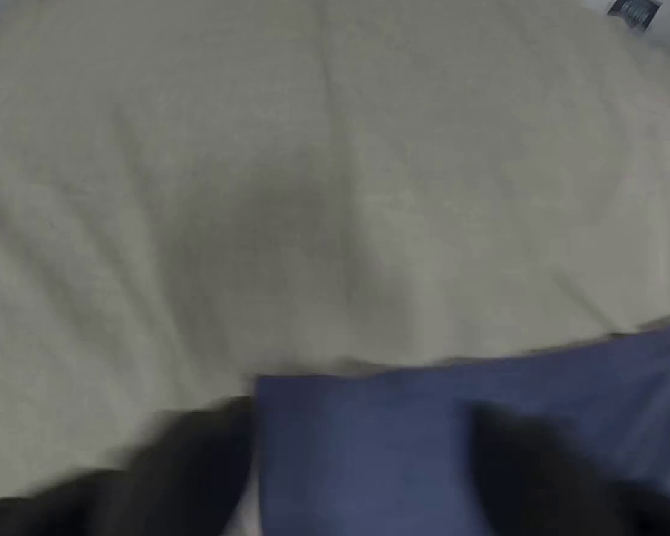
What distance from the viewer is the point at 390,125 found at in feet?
0.816

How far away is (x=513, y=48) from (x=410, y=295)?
360 millimetres

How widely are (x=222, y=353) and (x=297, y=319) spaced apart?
0.046 m

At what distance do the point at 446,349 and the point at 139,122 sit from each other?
281 mm

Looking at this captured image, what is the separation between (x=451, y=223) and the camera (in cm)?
21.7

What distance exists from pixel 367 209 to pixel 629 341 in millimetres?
218

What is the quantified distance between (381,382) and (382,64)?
0.901 feet

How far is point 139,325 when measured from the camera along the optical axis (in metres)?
0.179

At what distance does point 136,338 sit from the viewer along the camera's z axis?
0.578 feet

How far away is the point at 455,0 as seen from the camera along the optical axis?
37.2 cm

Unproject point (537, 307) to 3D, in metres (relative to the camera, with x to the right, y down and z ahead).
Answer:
(0.133, 0.027, 0.198)

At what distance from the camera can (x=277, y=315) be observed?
187mm

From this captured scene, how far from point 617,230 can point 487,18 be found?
34.2 centimetres

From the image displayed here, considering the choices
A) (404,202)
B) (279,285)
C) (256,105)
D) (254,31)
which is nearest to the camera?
(279,285)

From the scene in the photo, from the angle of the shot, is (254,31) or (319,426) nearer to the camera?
(319,426)

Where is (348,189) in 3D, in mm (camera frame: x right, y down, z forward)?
(8, -52, 222)

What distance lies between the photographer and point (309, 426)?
0.161 meters

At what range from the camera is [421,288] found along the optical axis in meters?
0.199

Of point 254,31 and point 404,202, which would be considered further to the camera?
point 254,31

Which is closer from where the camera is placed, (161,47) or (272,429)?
(272,429)

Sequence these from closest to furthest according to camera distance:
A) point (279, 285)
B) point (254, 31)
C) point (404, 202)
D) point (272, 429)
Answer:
point (272, 429), point (279, 285), point (404, 202), point (254, 31)

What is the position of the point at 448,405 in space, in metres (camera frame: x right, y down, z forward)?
(0.060, 0.075, 0.169)

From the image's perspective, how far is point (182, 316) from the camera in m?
0.183
